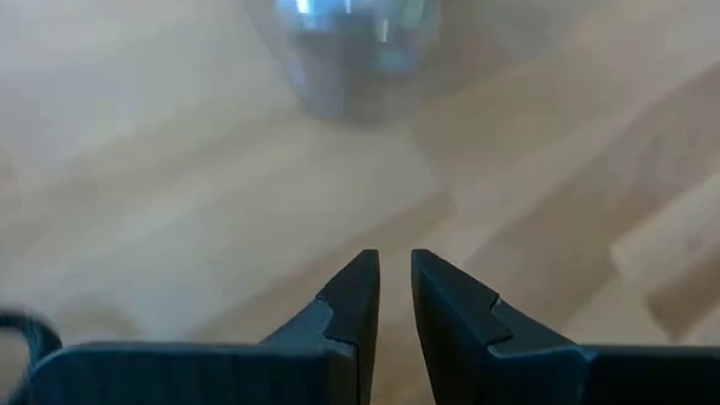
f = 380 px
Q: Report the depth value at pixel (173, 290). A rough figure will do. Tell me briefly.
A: I'd estimate 13 cm.
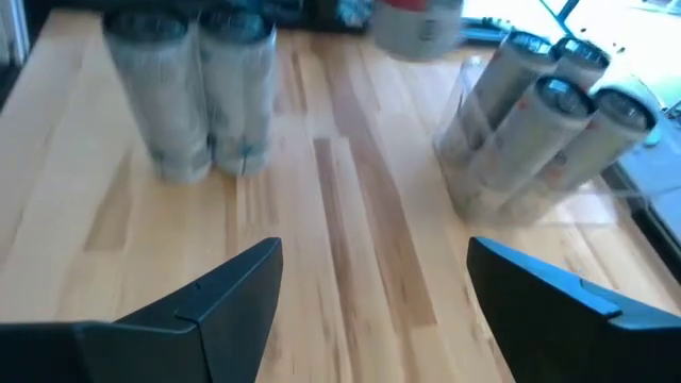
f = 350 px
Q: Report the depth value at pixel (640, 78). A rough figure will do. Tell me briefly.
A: I'd estimate 252 cm.
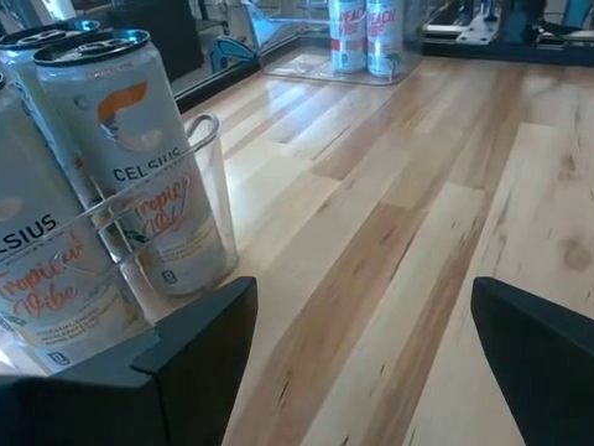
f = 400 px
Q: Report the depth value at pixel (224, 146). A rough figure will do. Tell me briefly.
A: I'd estimate 46 cm.
